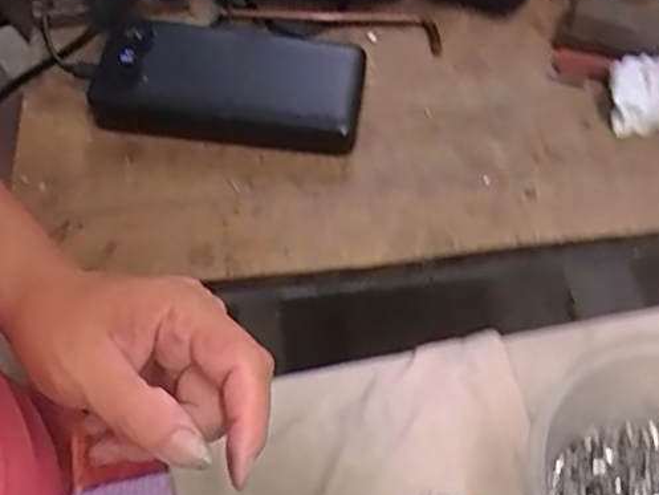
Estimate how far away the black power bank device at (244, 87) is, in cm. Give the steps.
Endpoints: (94, 70), (362, 102)
True span ~ 16.3 cm
Span in pixels = sqrt((362 - 94)**2 + (102 - 70)**2) = 270 px
Focal length ~ 750 px
Distance = focal length * true span / span in pixels = 750 * 16.3 / 270 = 45.3 cm
